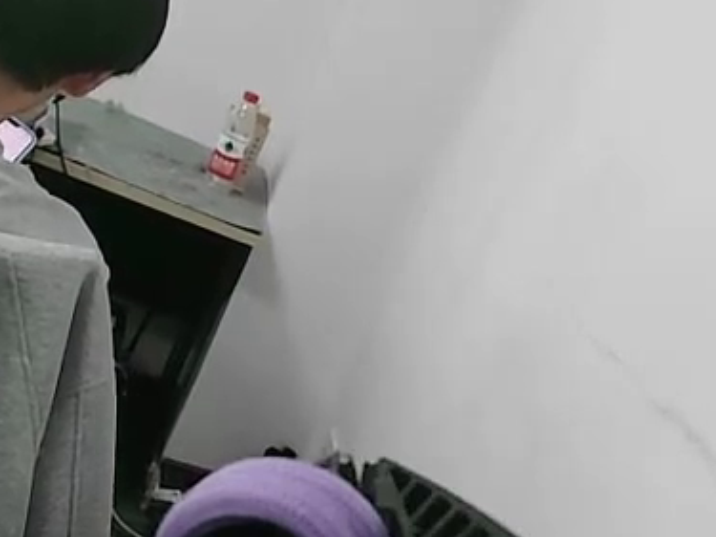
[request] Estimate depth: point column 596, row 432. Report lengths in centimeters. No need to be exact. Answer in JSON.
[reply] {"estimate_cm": 90}
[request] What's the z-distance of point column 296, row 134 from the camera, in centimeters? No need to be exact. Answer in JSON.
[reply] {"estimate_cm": 214}
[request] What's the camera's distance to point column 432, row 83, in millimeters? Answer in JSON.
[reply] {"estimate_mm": 1933}
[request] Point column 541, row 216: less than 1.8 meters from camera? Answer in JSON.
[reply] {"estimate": true}
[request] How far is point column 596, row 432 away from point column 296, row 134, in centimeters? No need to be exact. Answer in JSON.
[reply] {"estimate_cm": 139}
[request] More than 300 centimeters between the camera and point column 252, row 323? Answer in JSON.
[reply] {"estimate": false}
